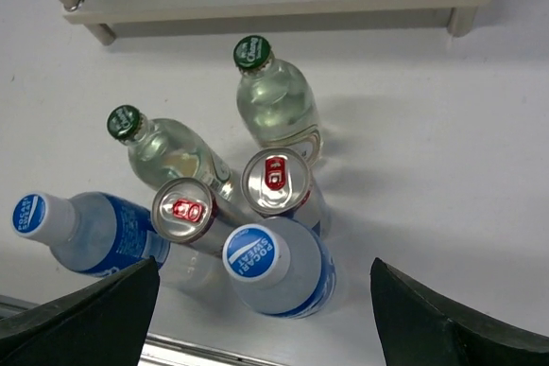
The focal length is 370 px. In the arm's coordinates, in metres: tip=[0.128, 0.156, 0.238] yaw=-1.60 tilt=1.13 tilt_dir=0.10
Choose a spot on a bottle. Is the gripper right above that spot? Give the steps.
Bottle: at (275, 99)
Where the gripper would land: (294, 282)
Error right in the picture: about -0.026 m
Error up in the picture: about 0.144 m
Picture right, in the arm's axes = (cos(yaw), sin(yaw)) = (cos(-1.60), sin(-1.60)) = (-0.029, -1.000)
Picture up, in the arm's axes = (-sin(yaw), cos(yaw)) = (1.000, -0.029)
Move = error right * picture right + error up * picture up = -0.026 * (-0.029, -1.000) + 0.144 * (1.000, -0.029) = (0.145, 0.022) m
Goal = tip + move = (0.128, 0.156) + (0.145, 0.022) = (0.273, 0.178) m
Length of the move = sqrt(0.145^2 + 0.022^2) = 0.147 m
Lined up (within 0.02 m)? 0.147 >= 0.02, so no
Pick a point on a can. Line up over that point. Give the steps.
Can: at (191, 217)
Where the gripper would land: (294, 282)
Error right in the picture: about -0.090 m
Error up in the picture: about 0.054 m
Picture right, in the arm's axes = (cos(yaw), sin(yaw)) = (cos(-1.60), sin(-1.60)) = (-0.029, -1.000)
Picture up, in the arm's axes = (-sin(yaw), cos(yaw)) = (1.000, -0.029)
Move = error right * picture right + error up * picture up = -0.090 * (-0.029, -1.000) + 0.054 * (1.000, -0.029) = (0.057, 0.088) m
Goal = tip + move = (0.128, 0.156) + (0.057, 0.088) = (0.185, 0.244) m
Length of the move = sqrt(0.057^2 + 0.088^2) = 0.105 m
Already lined up (within 0.02 m)? 0.105 >= 0.02, so no
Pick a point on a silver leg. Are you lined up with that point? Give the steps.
Silver leg: at (462, 16)
Where the gripper would land: (294, 282)
Error right in the picture: about 0.140 m
Error up in the picture: about 0.276 m
Picture right, in the arm's axes = (cos(yaw), sin(yaw)) = (cos(-1.60), sin(-1.60)) = (-0.029, -1.000)
Picture up, in the arm's axes = (-sin(yaw), cos(yaw)) = (1.000, -0.029)
Move = error right * picture right + error up * picture up = 0.140 * (-0.029, -1.000) + 0.276 * (1.000, -0.029) = (0.272, -0.148) m
Goal = tip + move = (0.128, 0.156) + (0.272, -0.148) = (0.400, 0.008) m
Length of the move = sqrt(0.272^2 + (-0.148)^2) = 0.310 m
Lined up (within 0.02 m)? 0.310 >= 0.02, so no
